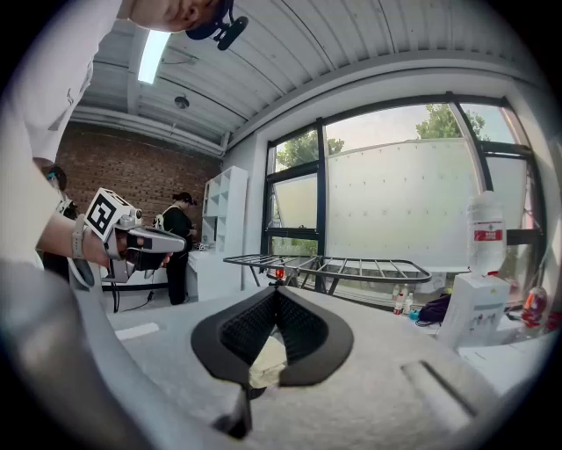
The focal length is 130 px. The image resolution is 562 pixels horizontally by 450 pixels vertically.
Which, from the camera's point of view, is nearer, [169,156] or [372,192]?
[372,192]

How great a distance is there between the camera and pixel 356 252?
120.8 cm

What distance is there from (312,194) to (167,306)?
237.3cm

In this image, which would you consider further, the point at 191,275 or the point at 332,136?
the point at 191,275

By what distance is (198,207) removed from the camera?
219.2 cm

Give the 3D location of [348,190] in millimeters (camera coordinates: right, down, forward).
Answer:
(741, -339, 1290)

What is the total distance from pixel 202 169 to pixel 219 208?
1155mm

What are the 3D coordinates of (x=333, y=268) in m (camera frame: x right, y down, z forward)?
(0.612, 0.513, 1.369)

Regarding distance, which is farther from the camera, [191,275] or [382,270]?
[191,275]

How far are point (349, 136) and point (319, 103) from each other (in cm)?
53.1

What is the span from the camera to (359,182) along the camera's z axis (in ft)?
3.986

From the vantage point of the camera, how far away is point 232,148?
7.601 feet

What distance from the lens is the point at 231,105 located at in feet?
4.896

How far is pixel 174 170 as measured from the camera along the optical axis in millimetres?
1828

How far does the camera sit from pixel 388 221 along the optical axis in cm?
103.1

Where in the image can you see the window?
(404, 210)

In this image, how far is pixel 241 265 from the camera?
167.8 cm

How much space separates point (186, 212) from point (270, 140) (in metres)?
1.871
